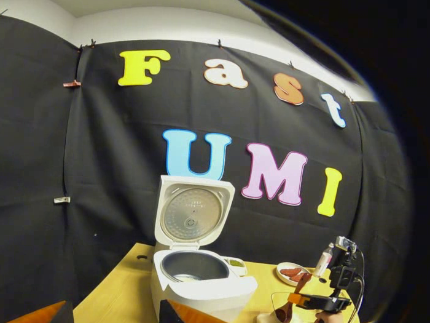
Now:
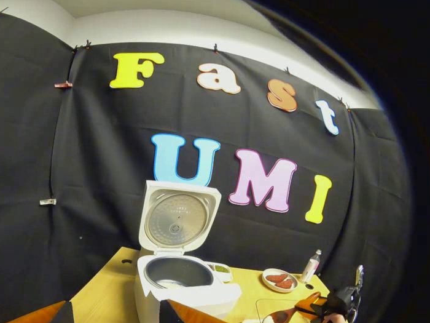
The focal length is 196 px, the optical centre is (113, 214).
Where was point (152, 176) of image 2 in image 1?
[165, 171]
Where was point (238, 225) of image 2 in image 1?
[252, 219]
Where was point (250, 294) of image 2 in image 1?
[266, 287]
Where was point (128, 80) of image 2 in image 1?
[136, 77]
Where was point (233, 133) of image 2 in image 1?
[243, 128]
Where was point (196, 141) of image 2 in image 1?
[207, 136]
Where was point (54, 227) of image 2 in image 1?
[68, 225]
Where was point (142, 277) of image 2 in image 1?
[158, 271]
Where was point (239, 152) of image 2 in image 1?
[250, 146]
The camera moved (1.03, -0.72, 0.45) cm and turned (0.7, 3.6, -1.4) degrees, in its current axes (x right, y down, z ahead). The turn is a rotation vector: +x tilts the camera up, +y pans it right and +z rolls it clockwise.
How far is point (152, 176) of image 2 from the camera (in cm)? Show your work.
Same point in image 1: (165, 171)
Lens distortion: too large to triangulate
Depth by eye ≈ 93.0 cm
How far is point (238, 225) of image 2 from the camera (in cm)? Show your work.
Same point in image 1: (252, 219)
Lens distortion: too large to triangulate
Depth by eye ≈ 81.7 cm
